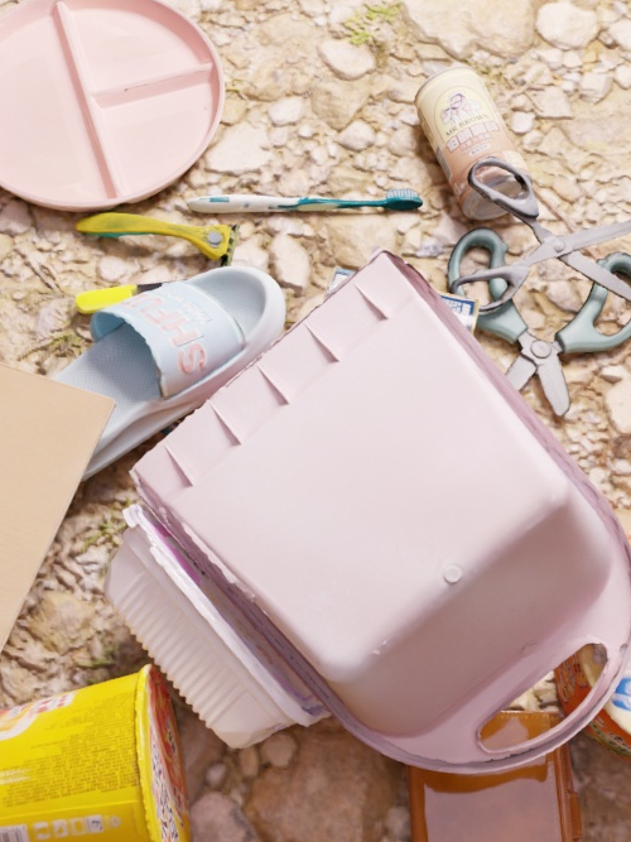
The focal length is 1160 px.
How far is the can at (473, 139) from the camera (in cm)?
92.9
